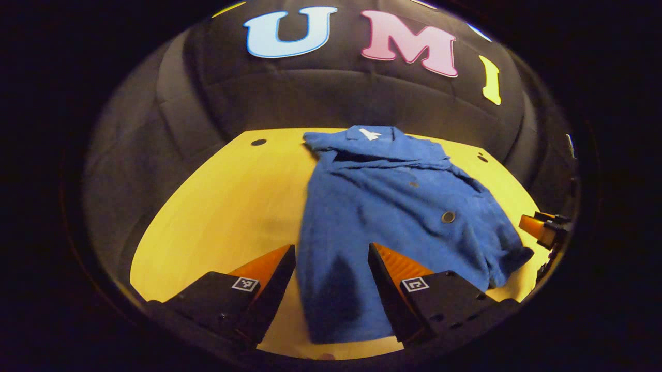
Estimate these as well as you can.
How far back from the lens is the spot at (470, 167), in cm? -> 39.8 centimeters
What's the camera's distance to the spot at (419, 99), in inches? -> 18.1 inches
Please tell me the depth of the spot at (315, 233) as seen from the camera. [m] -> 0.225 meters
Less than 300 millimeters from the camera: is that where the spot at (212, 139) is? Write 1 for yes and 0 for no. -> 0
